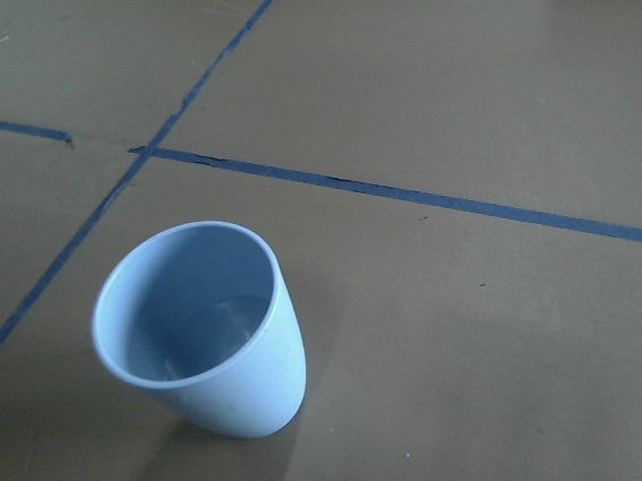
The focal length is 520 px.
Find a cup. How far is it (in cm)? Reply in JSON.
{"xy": [197, 328], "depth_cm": 27.9}
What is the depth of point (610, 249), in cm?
32.0
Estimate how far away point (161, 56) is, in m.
0.51
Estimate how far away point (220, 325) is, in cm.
28.8
